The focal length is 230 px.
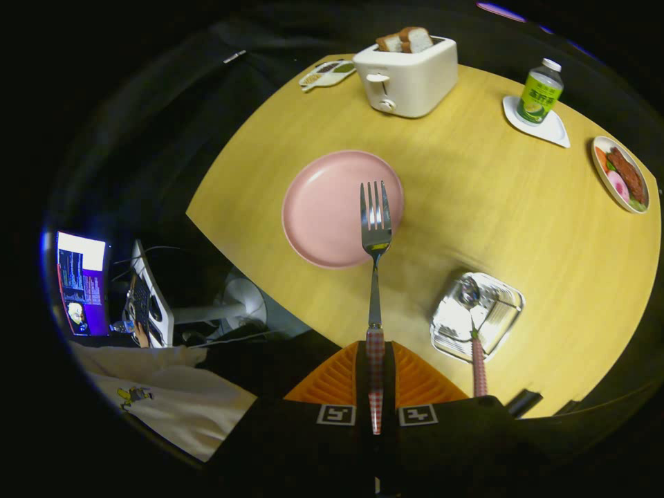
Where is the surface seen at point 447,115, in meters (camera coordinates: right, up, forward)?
(0.197, 0.293, 0.313)

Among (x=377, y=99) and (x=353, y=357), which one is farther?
(x=377, y=99)

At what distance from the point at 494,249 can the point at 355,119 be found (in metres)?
0.38

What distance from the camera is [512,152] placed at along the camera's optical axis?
0.26m

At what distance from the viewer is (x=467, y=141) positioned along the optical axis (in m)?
0.29

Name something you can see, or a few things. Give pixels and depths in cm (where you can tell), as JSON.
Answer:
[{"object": "white coaster", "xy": [549, 128]}, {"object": "white toaster", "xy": [407, 79]}, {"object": "pale sleeve", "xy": [166, 394]}, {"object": "pink plate", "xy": [329, 207], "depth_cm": 36.5}, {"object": "fork", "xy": [375, 277]}, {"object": "bottle", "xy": [539, 92]}]

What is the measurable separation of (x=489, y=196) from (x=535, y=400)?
0.41 metres

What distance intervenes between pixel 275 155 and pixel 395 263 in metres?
0.36

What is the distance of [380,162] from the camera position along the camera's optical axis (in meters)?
0.32

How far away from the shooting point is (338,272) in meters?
0.35

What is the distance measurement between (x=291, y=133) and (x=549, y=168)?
52.2 cm

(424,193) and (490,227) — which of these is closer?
(490,227)

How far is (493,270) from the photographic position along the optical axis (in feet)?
0.82

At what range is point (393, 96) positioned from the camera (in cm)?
28.3

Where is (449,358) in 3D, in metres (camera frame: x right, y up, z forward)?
(0.162, -0.184, 0.259)

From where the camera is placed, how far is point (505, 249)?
0.25m

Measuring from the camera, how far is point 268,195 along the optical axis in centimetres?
43.0

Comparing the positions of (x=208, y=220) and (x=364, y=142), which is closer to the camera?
(x=364, y=142)
